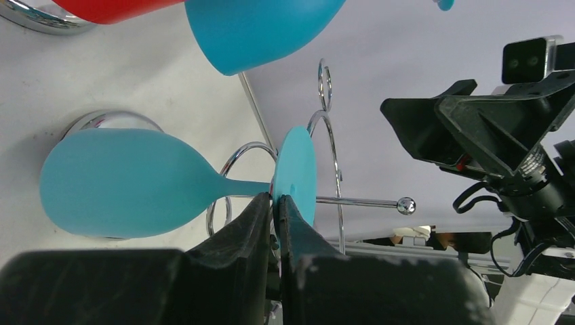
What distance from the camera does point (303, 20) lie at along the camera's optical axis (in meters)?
0.199

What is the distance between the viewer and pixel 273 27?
0.646 feet

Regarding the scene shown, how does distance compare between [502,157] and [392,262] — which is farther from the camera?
[502,157]

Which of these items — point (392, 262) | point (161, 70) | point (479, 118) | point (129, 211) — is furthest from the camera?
point (161, 70)

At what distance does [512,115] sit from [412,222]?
64.1 cm

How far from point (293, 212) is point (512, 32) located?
0.545m

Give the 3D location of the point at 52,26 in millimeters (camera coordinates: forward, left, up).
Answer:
(273, 220, 131)

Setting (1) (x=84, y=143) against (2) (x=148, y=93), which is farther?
(2) (x=148, y=93)

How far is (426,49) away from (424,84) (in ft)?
0.217

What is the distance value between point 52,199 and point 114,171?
5.9 centimetres

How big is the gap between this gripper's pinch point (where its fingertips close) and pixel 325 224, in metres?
0.785

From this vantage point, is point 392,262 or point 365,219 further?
point 365,219

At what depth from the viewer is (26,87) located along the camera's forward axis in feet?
0.864

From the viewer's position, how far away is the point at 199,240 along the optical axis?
1.504ft

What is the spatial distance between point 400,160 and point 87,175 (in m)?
0.624

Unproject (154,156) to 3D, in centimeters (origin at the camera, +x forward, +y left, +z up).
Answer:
(18.8, 8.4, 0.6)

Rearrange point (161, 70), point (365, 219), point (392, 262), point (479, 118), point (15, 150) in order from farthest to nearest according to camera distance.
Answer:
point (365, 219)
point (161, 70)
point (15, 150)
point (479, 118)
point (392, 262)

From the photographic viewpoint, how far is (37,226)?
0.879 feet

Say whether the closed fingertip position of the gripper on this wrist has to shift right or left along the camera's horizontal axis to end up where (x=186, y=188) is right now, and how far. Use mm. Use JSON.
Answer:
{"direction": "left", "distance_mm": 57}

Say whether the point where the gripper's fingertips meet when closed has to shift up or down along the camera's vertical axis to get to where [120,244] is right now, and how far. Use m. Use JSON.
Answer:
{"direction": "down", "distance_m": 0.074}

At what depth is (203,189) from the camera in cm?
18.5

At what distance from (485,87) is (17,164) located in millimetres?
665

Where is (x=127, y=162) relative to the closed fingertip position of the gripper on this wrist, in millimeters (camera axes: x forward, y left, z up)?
(37, 96, 19)

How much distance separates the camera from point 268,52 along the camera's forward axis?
0.214 meters

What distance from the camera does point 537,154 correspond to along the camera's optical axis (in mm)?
261

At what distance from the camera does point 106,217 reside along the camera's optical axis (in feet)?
0.623

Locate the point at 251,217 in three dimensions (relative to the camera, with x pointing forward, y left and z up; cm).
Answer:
(10.6, 1.3, -1.9)
